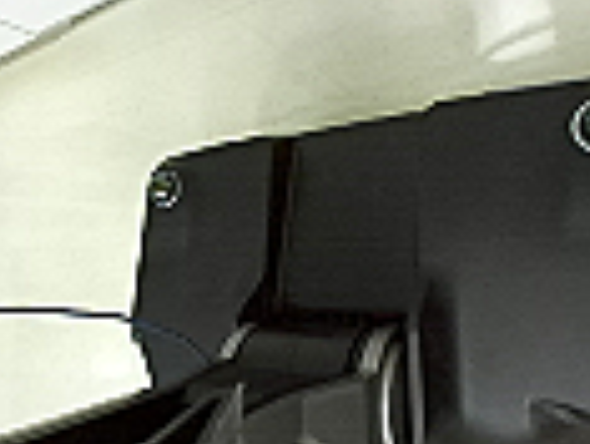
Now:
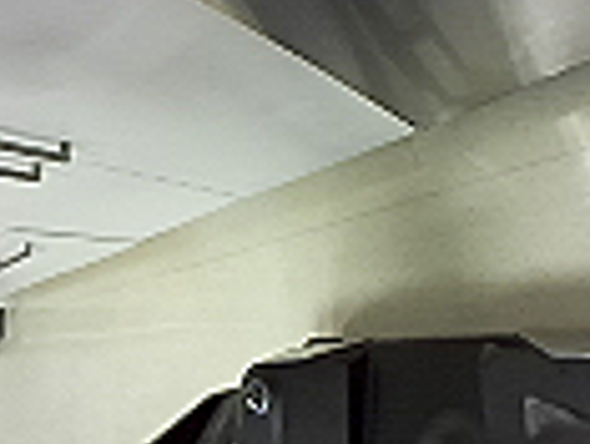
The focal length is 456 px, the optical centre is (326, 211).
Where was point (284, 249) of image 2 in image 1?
[203, 84]
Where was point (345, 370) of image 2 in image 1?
[268, 148]
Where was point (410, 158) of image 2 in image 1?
out of view
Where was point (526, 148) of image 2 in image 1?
out of view
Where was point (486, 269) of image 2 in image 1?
[420, 87]
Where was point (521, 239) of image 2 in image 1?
[459, 53]
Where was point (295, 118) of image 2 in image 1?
out of view
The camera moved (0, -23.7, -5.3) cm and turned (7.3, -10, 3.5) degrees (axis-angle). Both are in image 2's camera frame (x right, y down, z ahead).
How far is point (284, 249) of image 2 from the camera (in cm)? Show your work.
Same point in image 1: (203, 84)
Lens distortion: small
Corrected for the turn = (203, 84) rotated by (-7.3, 10, -3.5) degrees = (282, 153)
Parallax in y = 153 − 249 = -96 px
Pixels from centre = 153 − 211 = -58 px
Depth = (focal length × move down − pixels from centre × move ahead) / parallax = (456 × (-23.7) − (-58) × (-5.3)) / (-96) = (-10807.2 − 307.4) / (-96) = -11114.6 / (-96) = 115.8 cm
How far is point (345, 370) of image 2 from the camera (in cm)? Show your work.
Same point in image 1: (268, 148)
Lens distortion: small
Corrected for the turn = (268, 148) rotated by (-7.3, 10, -3.5) degrees = (346, 208)
Parallax in y = 208 − 370 = -162 px
Pixels from centre = 208 − 211 = -3 px
Depth = (focal length × move down − pixels from centre × move ahead) / parallax = (456 × (-23.7) − (-3) × (-5.3)) / (-162) = (-10807.2 − 15.9) / (-162) = -10823.1 / (-162) = 66.8 cm
